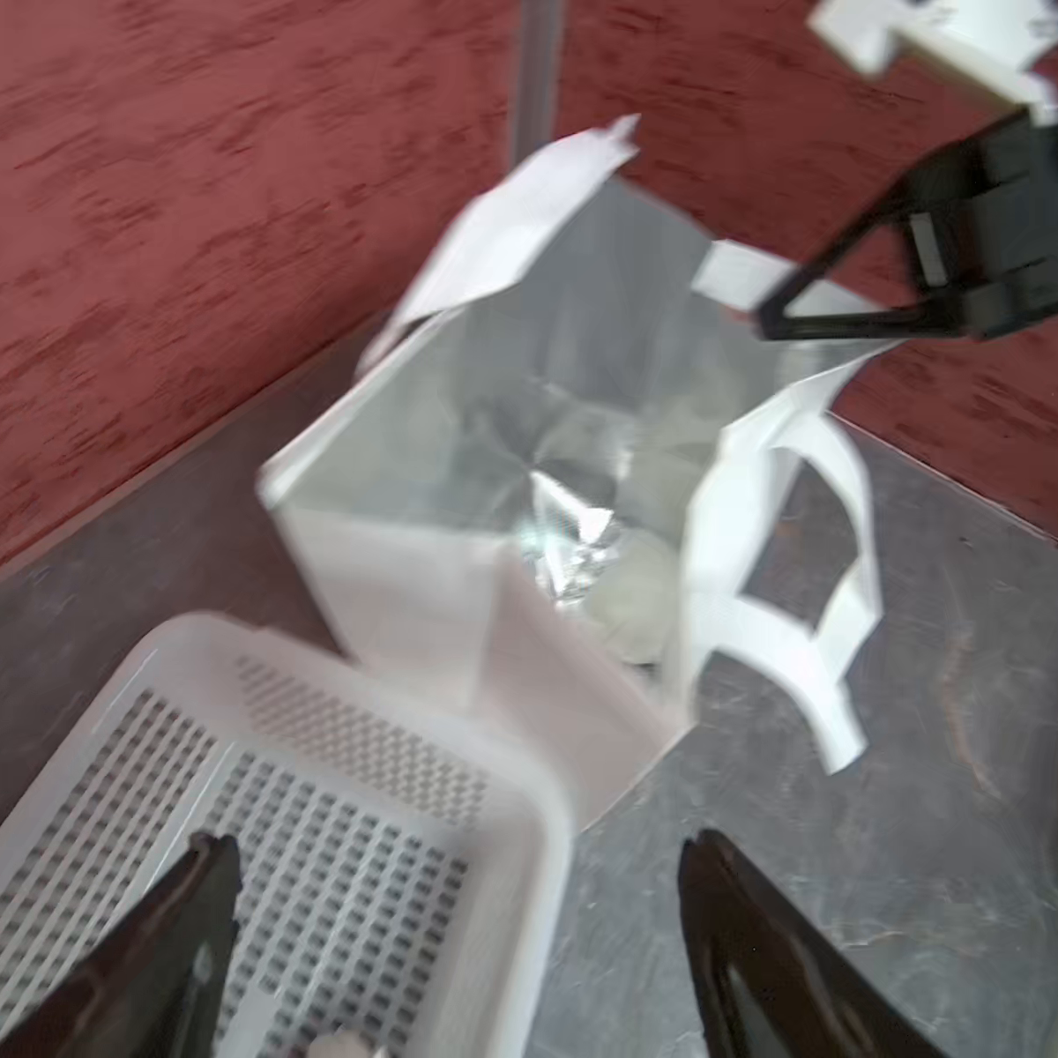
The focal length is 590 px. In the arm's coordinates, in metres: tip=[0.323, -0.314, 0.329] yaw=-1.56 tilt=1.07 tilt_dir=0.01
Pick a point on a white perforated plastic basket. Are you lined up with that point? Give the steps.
White perforated plastic basket: at (397, 824)
Going straight down, the gripper lands at: (461, 934)
Error right in the image ≈ -0.041 m
Error up in the image ≈ 0.057 m
Image right, in the arm's axes = (cos(yaw), sin(yaw)) = (cos(-1.56), sin(-1.56)) = (0.011, -1.000)
Image up, in the arm's axes = (-sin(yaw), cos(yaw)) = (1.000, 0.011)
Move = error right × image right + error up × image up = -0.041 × (0.011, -1.000) + 0.057 × (1.000, 0.011) = (0.057, 0.042) m
Goal = tip + move = (0.323, -0.314) + (0.057, 0.042) = (0.380, -0.272) m
Length of the move = √(0.057² + 0.042²) = 0.071 m
Lined up (within 0.02 m)? 0.071 ≥ 0.02, so no
